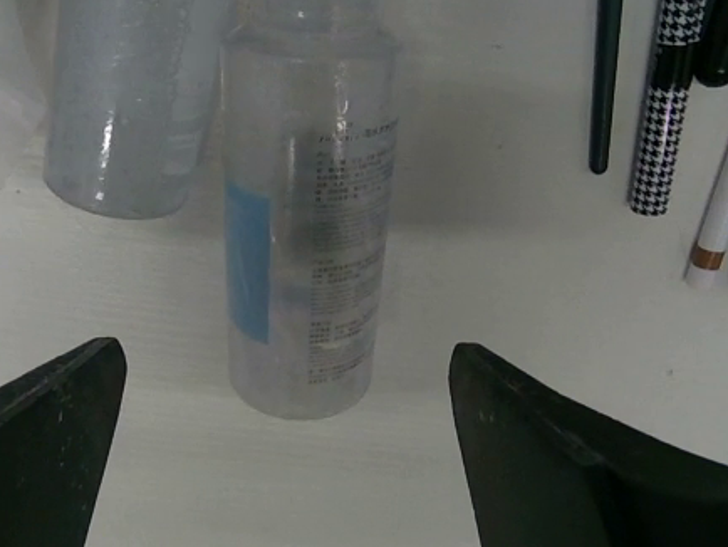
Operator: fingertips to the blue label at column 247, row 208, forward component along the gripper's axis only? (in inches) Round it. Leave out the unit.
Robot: 1
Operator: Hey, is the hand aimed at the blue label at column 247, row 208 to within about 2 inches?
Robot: Yes.
